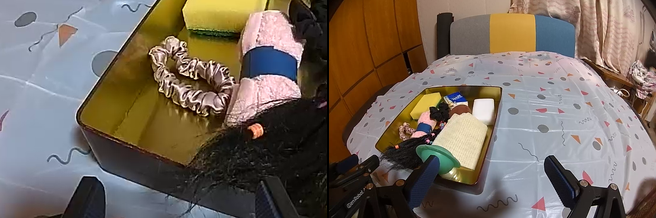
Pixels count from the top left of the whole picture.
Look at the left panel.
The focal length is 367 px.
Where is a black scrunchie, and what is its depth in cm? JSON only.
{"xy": [318, 23], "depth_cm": 26.8}
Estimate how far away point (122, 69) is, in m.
0.264
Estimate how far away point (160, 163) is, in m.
0.198
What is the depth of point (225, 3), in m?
0.320
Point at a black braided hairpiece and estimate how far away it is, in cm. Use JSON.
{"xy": [276, 148], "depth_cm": 17.0}
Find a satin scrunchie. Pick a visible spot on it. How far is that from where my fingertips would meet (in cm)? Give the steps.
Where the fingertips would meet: at (178, 182), depth: about 13.1 cm
Satin scrunchie: at (191, 75), depth: about 29.7 cm
Forward = object depth - fingertip depth = 29.7 - 13.1 = 16.6 cm
Right of the fingertips: about 1.0 cm
Down from the fingertips: about -4.4 cm
Distance = sqrt(forward^2 + right^2 + down^2) = sqrt(16.6^2 + 1.0^2 + (-4.4)^2) = 17.2 cm
